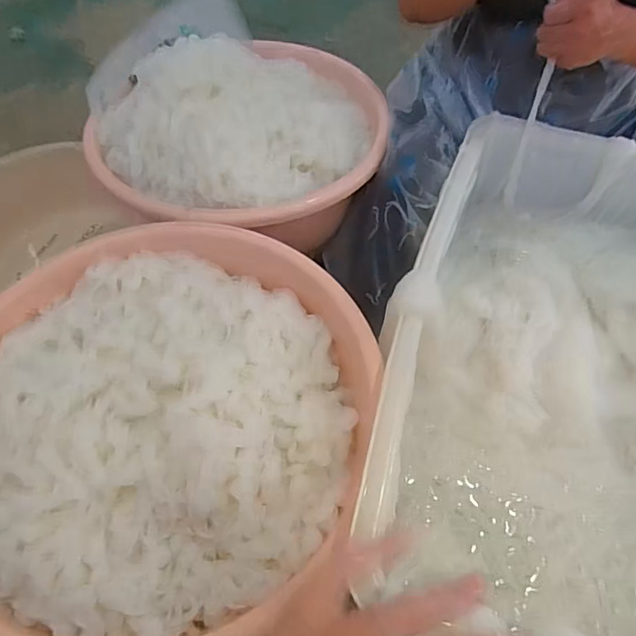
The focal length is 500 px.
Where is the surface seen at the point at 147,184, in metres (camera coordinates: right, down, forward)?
(-0.234, -0.184, 0.689)

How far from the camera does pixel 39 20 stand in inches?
62.39

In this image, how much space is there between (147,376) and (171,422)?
7.3 cm

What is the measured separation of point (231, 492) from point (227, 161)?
40.9 centimetres

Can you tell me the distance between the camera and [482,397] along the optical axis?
578 millimetres

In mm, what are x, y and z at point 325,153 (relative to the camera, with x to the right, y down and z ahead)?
(11, -233, 708)

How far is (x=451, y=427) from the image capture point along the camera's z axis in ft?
1.84

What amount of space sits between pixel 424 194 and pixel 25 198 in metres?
0.88

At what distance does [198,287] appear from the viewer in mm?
604

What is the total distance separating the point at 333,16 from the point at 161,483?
1.95 meters

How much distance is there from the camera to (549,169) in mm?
745

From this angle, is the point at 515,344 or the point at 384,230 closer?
the point at 515,344

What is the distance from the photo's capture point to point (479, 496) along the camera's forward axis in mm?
527

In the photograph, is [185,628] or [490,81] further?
[490,81]

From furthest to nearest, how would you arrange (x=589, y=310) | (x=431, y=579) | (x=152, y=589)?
1. (x=589, y=310)
2. (x=431, y=579)
3. (x=152, y=589)

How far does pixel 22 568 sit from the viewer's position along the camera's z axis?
1.349ft

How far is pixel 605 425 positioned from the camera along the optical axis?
1.868ft

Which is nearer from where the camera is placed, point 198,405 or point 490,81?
point 198,405

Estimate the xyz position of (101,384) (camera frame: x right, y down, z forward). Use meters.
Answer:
(-0.218, 0.067, 0.503)

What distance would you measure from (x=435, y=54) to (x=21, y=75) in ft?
4.43

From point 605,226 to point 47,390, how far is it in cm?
78.5

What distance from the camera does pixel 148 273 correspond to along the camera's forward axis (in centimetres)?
60.2

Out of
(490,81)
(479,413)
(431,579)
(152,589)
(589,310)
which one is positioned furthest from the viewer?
(490,81)
